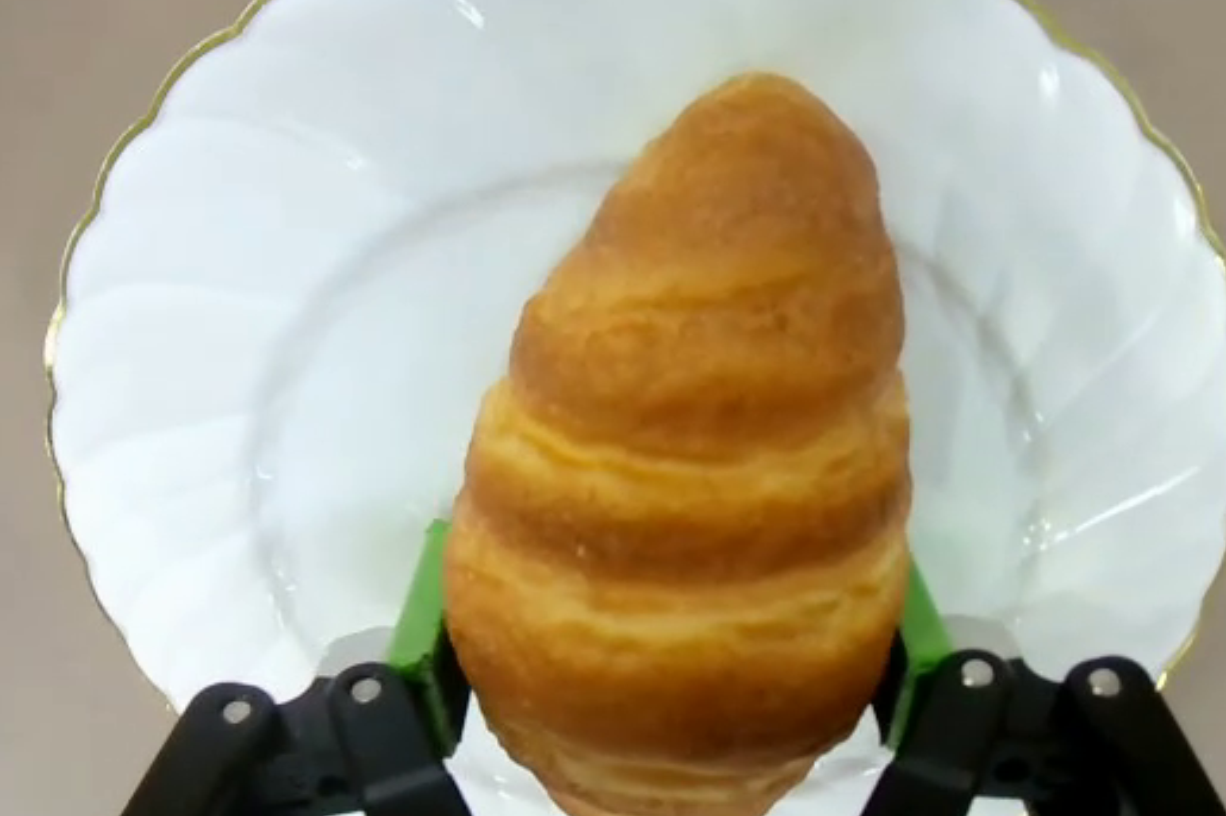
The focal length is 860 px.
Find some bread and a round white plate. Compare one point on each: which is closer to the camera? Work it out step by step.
Bread: at (698, 424), depth: about 9.8 cm
Round white plate: at (270, 279), depth: about 12.3 cm
Compare the depths: 9.8 < 12.3
Closer: bread
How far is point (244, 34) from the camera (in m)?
0.11
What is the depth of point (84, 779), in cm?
20.4
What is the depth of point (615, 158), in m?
0.11
